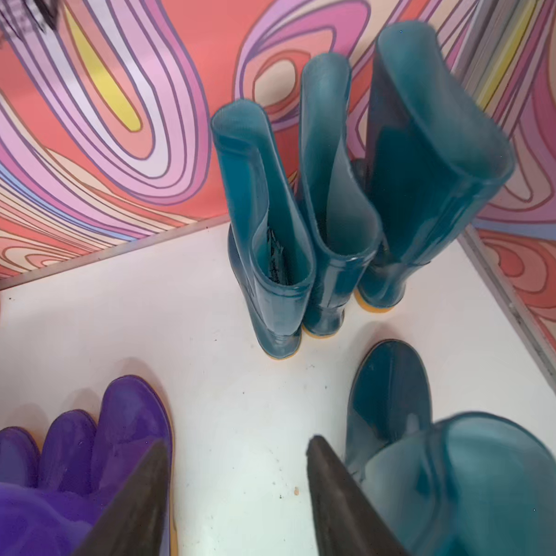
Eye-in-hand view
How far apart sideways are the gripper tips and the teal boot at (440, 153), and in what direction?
131 millimetres right.
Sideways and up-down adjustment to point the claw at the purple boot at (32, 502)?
143 millimetres left, 135 millimetres down.
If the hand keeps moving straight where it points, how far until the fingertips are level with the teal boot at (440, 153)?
158 millimetres.
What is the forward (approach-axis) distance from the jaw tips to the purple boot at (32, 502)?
62 millimetres.
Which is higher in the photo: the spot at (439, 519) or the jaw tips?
The jaw tips.
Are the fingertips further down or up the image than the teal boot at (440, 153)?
Down.
